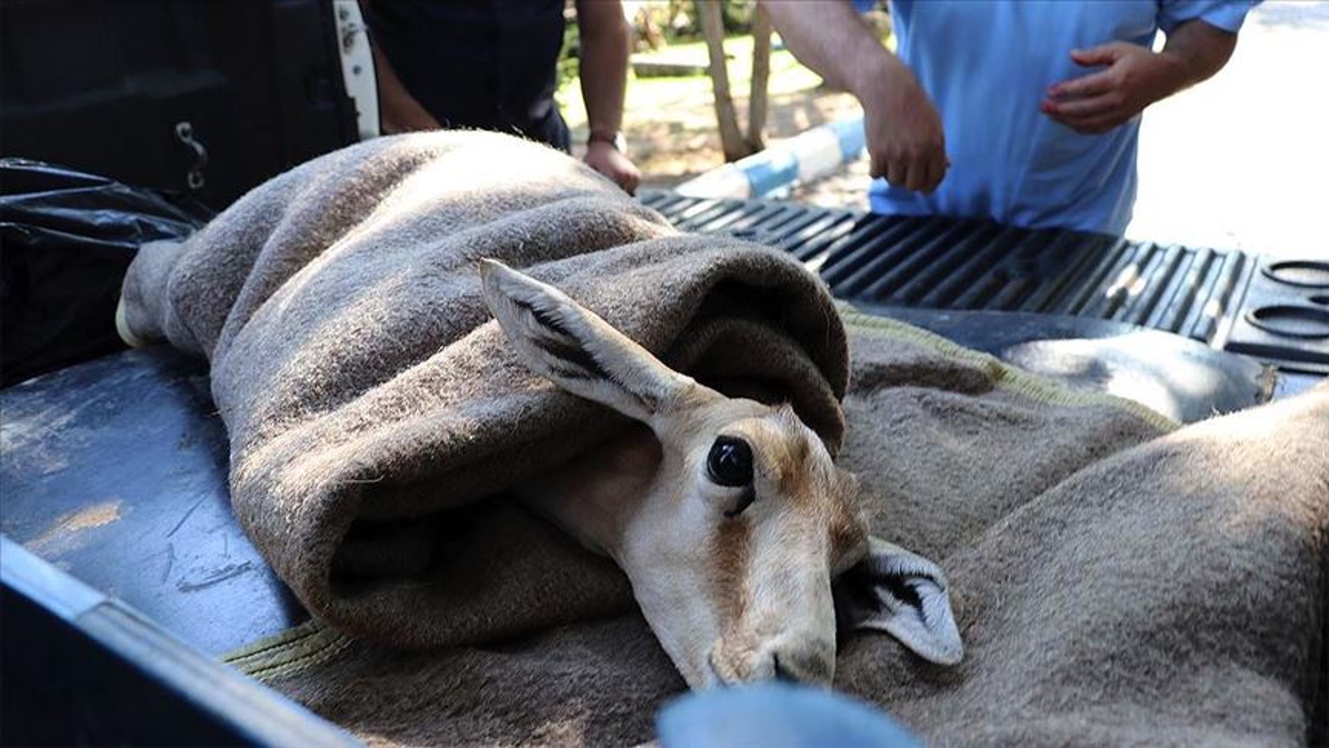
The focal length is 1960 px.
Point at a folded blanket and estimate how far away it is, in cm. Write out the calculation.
Position in the image: (443, 379)
Edge pixels: (216, 397), (837, 317)
Size in the image = √((837 − 216)² + (397 − 317)²) = 626 px
Real size ≈ 42.0 cm
Depth = focal length × real size / size in the image = 1960 × 42.0 / 626 = 131.5 cm
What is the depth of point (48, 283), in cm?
171.4
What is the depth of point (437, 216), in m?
1.459
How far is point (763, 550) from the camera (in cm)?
117.0
